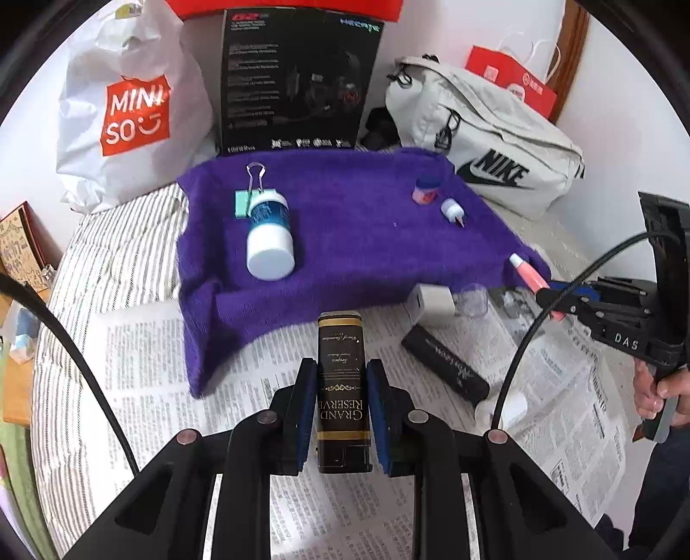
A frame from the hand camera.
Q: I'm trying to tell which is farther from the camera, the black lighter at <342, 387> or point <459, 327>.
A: point <459, 327>
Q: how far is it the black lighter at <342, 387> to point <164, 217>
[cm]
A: 27.0cm
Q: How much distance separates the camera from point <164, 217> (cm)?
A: 24.1cm
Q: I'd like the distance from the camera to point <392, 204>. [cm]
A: 29.6cm
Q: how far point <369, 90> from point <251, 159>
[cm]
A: 29.1cm
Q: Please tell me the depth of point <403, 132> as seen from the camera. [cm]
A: 37.1cm
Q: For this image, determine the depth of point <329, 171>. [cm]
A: 30.3cm
